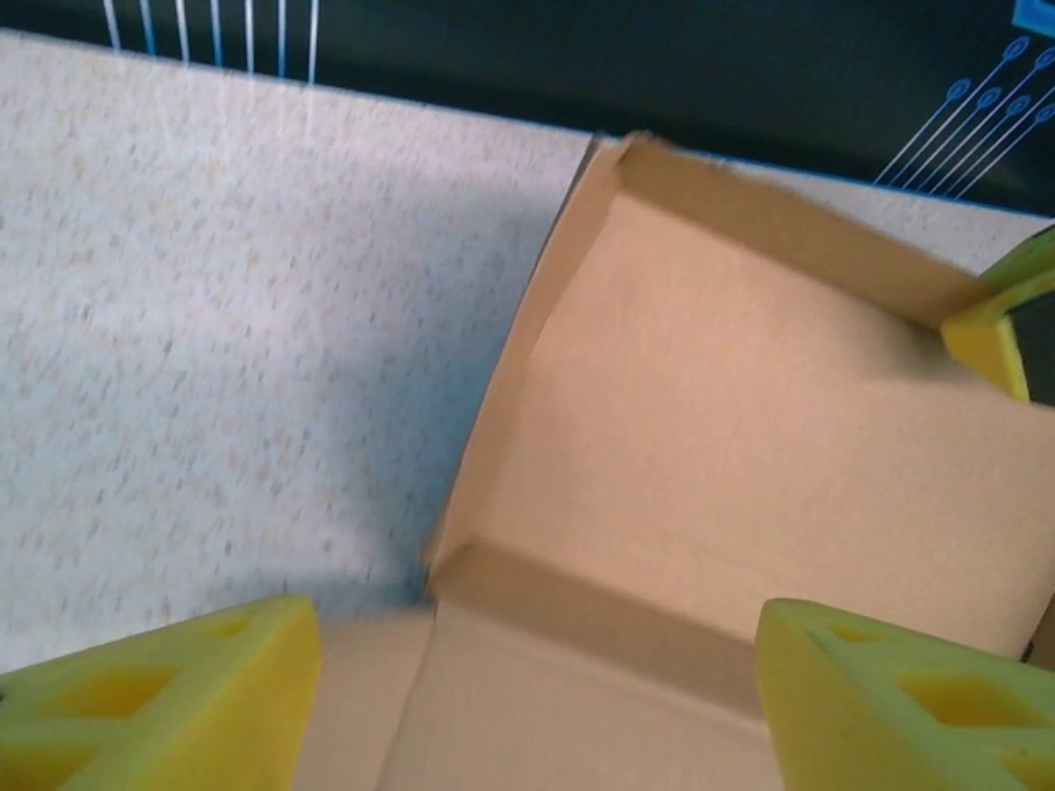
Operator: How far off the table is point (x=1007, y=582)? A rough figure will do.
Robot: It's 6 cm up.
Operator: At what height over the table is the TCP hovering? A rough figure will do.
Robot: The drop is 17 cm.
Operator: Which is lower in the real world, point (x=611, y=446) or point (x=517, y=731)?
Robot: It's point (x=517, y=731).
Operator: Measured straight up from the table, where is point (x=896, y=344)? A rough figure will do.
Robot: Its height is 10 cm.
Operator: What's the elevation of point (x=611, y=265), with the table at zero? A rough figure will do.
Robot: It's 9 cm up.
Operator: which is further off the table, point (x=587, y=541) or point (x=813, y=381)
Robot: It's point (x=813, y=381).
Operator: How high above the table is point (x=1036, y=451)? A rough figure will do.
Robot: Its height is 9 cm.
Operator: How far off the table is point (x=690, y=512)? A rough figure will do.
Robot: It's 4 cm up.
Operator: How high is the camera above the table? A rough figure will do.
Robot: It's 26 cm up.
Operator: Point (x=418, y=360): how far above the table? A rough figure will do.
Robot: It's 0 cm up.
